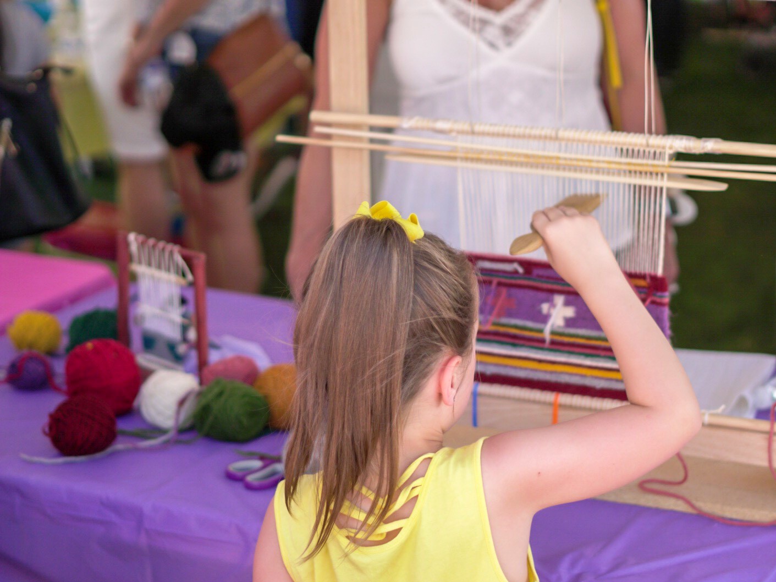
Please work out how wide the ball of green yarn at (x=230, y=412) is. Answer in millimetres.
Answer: 78 mm
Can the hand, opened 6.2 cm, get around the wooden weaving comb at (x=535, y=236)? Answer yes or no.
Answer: Yes
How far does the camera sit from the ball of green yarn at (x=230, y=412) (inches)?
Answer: 69.6 in
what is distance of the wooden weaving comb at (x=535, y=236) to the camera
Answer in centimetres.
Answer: 147.4 cm
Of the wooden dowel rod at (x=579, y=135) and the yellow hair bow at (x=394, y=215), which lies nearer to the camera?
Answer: The yellow hair bow
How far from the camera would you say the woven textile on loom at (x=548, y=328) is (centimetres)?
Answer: 169.1 cm
